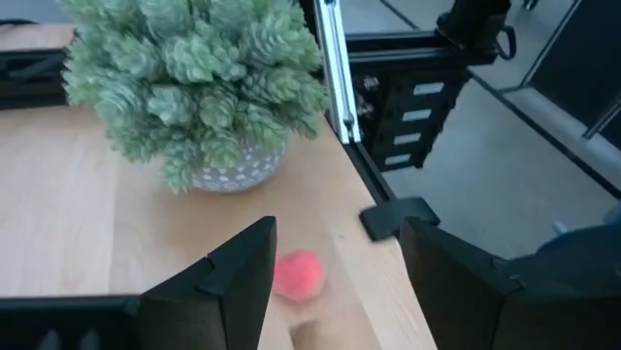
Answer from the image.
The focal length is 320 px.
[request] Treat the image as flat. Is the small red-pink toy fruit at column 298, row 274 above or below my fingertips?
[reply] below
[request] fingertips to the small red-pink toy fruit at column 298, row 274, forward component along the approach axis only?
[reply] 5.2cm
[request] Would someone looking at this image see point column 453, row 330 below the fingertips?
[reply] yes
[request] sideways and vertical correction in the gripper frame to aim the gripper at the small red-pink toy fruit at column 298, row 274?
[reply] 1.9cm to the left, then 5.6cm down
